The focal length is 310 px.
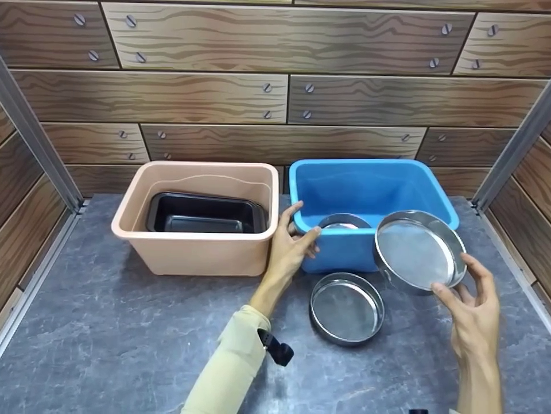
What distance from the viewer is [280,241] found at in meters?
0.56

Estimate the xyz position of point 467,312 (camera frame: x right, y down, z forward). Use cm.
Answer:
(27.4, 15.0, 44.3)

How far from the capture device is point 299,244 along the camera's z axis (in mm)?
556

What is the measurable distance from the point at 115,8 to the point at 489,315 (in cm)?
80.6

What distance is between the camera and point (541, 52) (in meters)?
0.64

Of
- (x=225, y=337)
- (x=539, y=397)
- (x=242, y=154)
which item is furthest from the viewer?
(x=242, y=154)

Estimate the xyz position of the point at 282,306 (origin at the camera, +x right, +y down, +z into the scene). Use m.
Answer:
(0.016, 0.215, 0.680)

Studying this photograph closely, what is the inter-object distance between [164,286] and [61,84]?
48.9 centimetres

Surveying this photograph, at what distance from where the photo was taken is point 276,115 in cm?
73.4

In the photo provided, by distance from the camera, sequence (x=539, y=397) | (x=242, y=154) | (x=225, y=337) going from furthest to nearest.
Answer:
(x=242, y=154), (x=539, y=397), (x=225, y=337)

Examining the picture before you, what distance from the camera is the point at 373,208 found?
84.9 centimetres

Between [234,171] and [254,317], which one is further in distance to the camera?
[234,171]

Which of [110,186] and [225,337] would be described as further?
[110,186]

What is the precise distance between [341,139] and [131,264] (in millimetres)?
595

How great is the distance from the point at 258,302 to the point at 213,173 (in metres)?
0.36

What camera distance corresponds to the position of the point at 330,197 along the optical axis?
0.82m

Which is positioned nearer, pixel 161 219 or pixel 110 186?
pixel 161 219

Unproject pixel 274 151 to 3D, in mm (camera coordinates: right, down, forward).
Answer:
(-1, -145, 815)

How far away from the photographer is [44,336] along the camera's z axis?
634 millimetres

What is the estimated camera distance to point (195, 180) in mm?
761

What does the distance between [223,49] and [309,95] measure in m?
0.21

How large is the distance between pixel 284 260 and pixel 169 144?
0.45 metres

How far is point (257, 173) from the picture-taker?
76.7 cm
